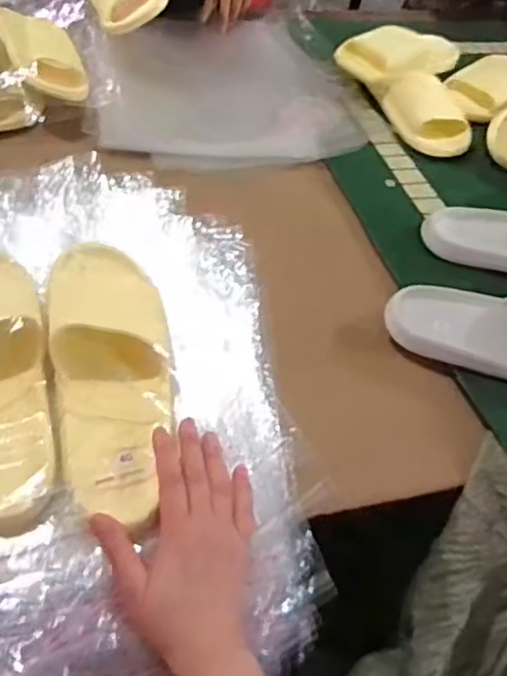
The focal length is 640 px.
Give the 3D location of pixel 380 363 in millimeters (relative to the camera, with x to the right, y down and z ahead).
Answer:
(126, 22, 690)

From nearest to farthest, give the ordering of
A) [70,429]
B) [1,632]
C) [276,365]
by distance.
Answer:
[1,632]
[70,429]
[276,365]

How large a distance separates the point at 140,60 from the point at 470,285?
24.87 inches

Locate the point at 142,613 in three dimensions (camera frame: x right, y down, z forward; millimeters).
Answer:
(-81, 191, 476)

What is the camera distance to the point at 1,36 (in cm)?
82.2

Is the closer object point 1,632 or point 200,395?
point 1,632

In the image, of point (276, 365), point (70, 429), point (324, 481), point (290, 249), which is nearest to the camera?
point (70, 429)

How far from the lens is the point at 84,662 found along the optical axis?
19.00 inches

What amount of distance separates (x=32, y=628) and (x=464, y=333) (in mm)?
489

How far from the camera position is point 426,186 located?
88.5 centimetres

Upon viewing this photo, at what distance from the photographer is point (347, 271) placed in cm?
78.6

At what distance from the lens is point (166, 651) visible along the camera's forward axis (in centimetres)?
47.5

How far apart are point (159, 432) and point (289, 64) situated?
0.724 metres

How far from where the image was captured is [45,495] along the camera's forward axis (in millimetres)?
502

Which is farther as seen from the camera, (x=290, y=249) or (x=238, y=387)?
(x=290, y=249)

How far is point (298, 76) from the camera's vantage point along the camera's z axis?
0.993m

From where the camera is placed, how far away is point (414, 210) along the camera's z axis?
859 mm

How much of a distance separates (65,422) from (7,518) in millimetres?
82

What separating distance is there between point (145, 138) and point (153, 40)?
306 mm

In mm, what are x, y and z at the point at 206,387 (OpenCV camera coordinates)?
(-45, 43, 597)

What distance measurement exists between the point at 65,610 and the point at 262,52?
0.908 meters

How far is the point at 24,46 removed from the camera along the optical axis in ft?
2.650

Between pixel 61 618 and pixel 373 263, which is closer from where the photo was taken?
pixel 61 618
